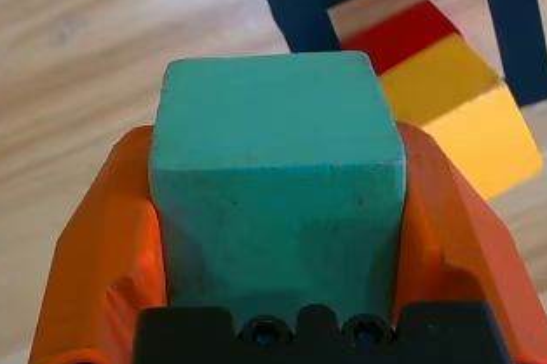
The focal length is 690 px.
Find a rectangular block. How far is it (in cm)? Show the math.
Pixel: (277, 148)
Edges: (152, 196), (403, 183)
Size in the image = √((403 - 152)² + (196 - 183)²) = 251 px
Actual size ≈ 4.1 cm
Distance from the camera = focal length · actual size / size in the image = 690 · 4.1 / 251 = 11.3 cm
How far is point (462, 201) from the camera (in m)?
0.110
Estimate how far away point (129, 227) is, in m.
0.108
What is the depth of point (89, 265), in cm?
10.2
